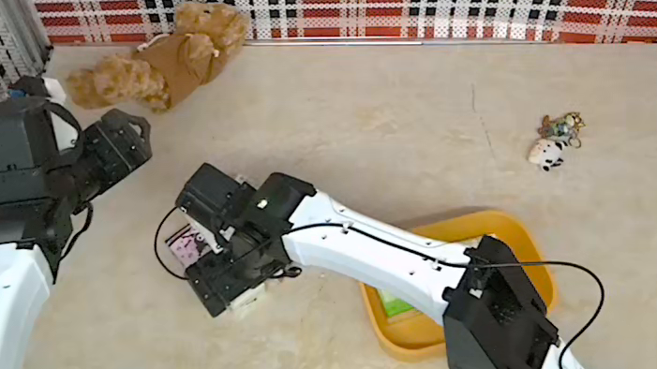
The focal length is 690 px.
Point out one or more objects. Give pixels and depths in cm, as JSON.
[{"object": "brown teddy bear plush", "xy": [158, 72], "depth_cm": 107.4}, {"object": "fox figure keychain", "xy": [571, 126], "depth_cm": 110.2}, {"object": "white black cow plush", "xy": [548, 154], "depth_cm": 106.4}]
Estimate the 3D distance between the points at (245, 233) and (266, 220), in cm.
2.7
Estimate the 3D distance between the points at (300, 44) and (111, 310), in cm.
58.1
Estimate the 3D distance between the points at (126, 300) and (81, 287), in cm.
7.0
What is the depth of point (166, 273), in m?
0.746
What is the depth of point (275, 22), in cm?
127.9
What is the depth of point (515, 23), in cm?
128.0
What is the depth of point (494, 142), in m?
1.103
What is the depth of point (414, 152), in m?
1.088
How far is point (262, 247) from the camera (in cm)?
68.5
